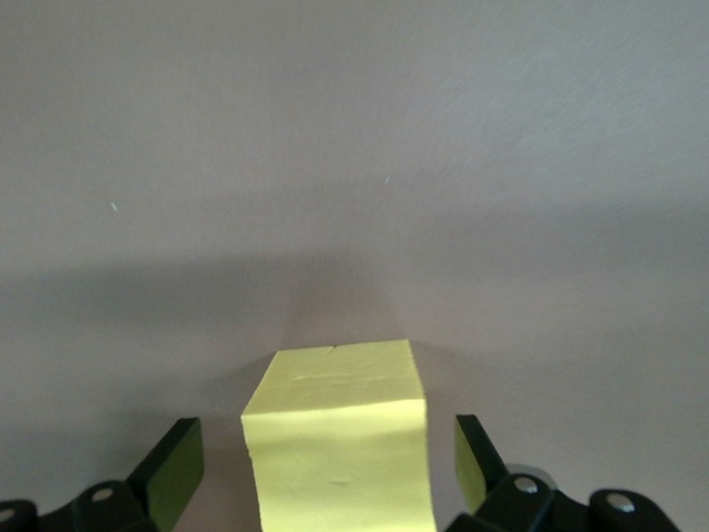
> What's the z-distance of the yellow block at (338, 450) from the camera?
13.1 cm
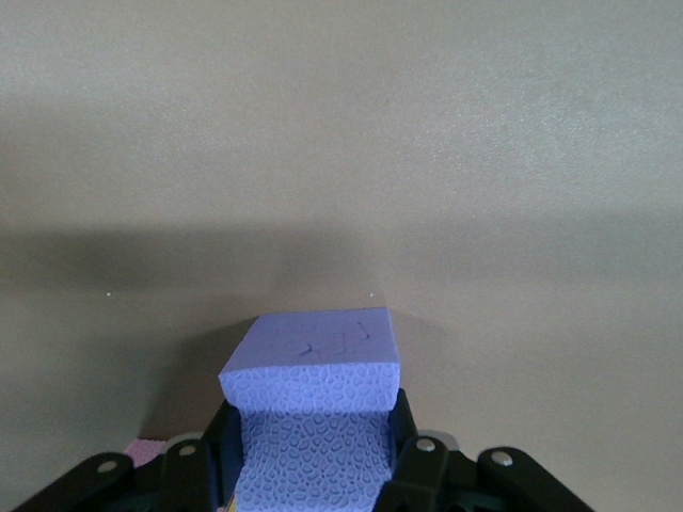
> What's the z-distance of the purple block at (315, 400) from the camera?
13.6 cm
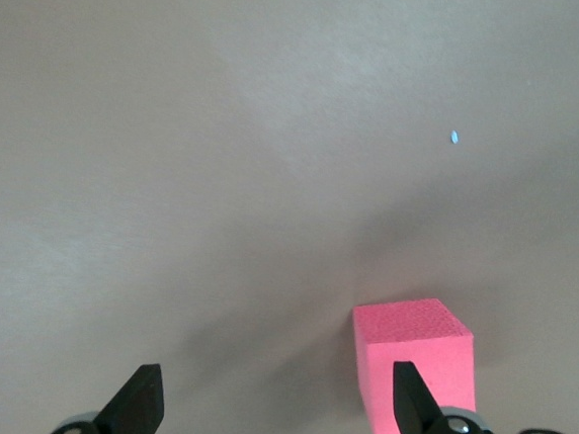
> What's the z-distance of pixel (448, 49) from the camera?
24.5 cm
